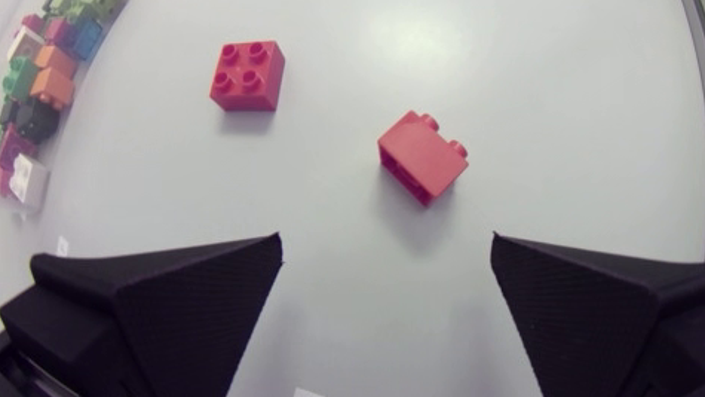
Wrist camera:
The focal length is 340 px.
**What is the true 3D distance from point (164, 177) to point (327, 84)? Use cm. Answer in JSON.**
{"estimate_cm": 10.7}

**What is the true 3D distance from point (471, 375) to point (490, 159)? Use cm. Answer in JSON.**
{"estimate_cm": 10.5}

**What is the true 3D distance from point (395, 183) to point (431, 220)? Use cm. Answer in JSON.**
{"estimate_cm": 2.4}

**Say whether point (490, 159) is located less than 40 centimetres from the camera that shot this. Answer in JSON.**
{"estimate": true}

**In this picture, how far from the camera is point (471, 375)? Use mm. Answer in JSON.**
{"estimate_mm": 137}

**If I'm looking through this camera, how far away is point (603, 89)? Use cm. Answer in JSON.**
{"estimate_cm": 14.7}

